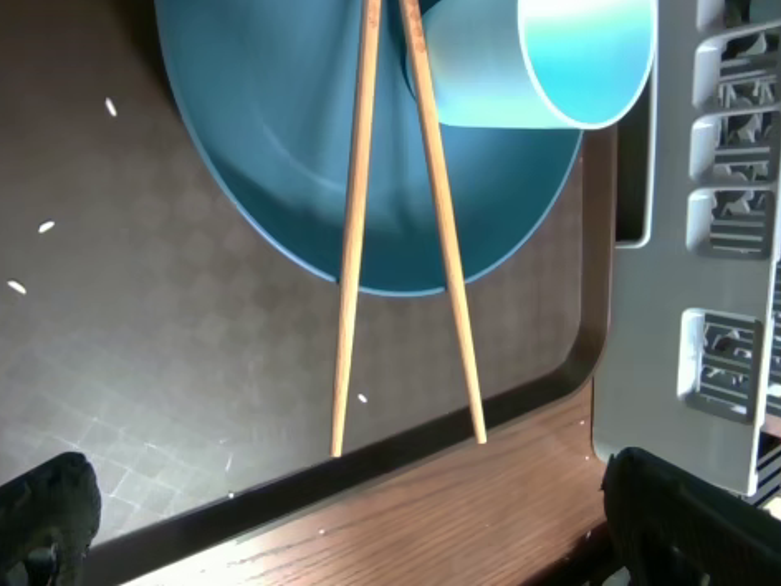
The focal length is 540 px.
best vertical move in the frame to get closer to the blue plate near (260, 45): up
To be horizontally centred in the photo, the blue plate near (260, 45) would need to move right.
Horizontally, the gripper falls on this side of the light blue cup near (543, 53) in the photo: left
